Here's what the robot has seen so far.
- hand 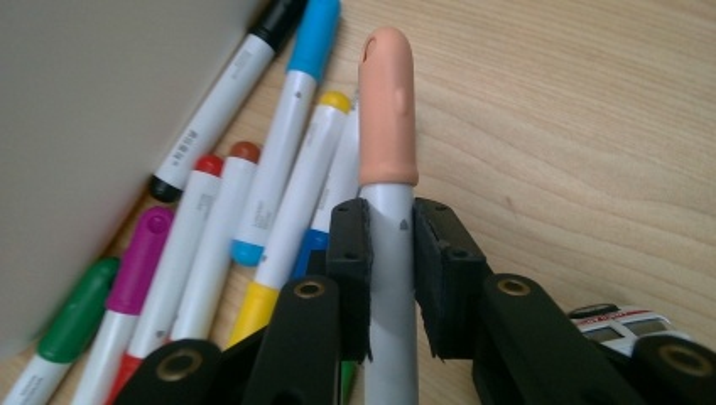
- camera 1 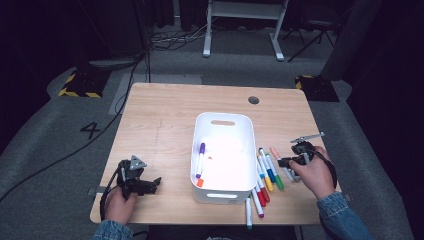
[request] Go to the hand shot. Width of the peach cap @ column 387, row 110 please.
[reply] 1.4 cm, roughly.
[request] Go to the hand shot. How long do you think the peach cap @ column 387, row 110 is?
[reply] I'd say 4.2 cm.
